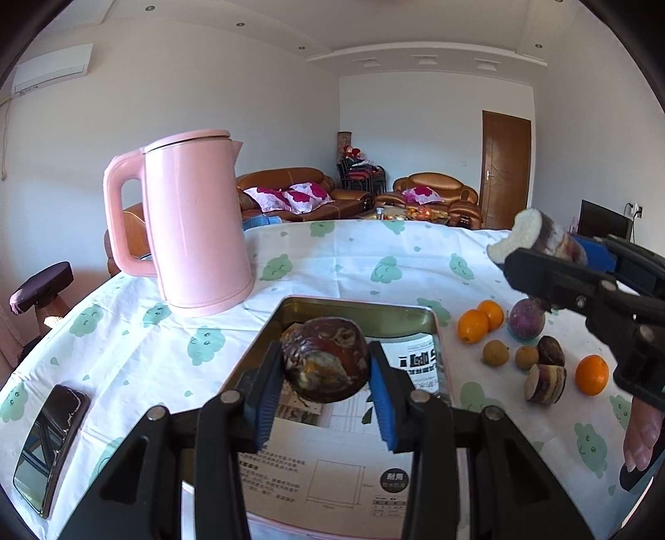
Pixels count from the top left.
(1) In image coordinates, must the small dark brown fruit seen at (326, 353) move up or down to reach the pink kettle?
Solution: up
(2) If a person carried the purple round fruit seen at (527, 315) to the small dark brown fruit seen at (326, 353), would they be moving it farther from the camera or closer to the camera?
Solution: closer
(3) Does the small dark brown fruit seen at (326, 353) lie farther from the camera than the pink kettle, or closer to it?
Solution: closer
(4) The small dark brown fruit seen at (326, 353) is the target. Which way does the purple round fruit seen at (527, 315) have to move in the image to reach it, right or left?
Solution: left
